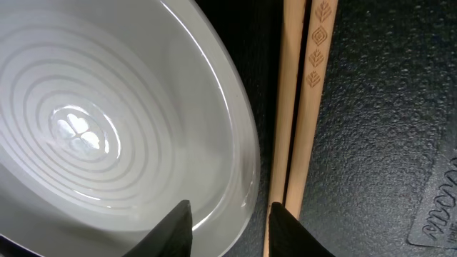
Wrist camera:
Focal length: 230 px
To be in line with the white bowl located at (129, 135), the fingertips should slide 4.6 cm to the left.
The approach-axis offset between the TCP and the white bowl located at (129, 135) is 2.5 cm.
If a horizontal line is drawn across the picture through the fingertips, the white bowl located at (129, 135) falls above it.
